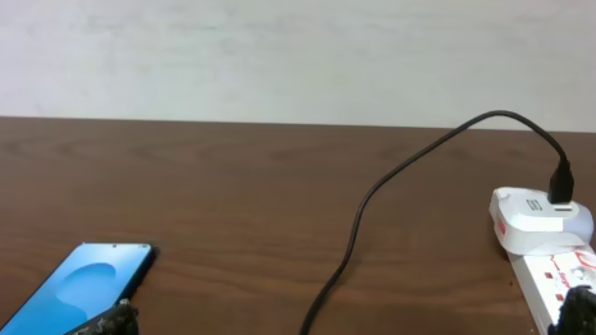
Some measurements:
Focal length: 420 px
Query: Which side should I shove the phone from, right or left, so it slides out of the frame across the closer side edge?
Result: right
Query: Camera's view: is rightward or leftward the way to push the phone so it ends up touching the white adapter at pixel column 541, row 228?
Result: rightward
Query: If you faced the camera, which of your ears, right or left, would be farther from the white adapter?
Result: right
